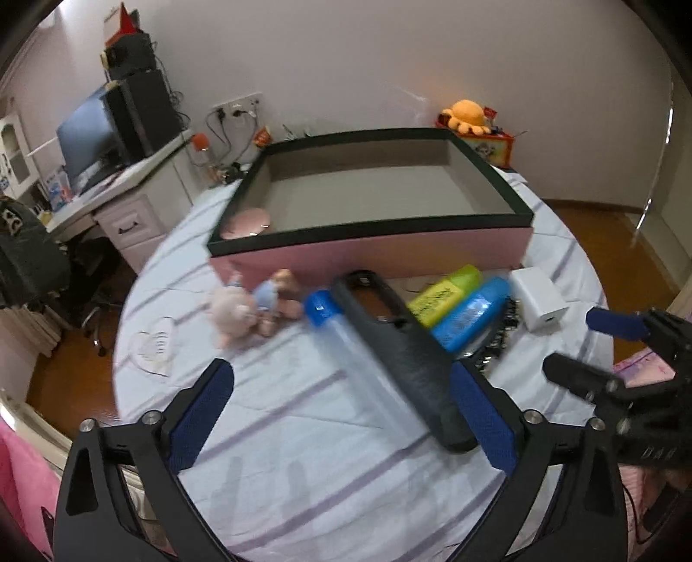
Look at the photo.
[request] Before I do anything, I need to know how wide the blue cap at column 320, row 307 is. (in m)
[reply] 0.023 m.
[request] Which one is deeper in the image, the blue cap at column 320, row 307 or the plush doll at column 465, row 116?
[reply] The plush doll.
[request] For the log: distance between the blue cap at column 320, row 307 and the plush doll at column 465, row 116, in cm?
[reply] 109.6 cm.
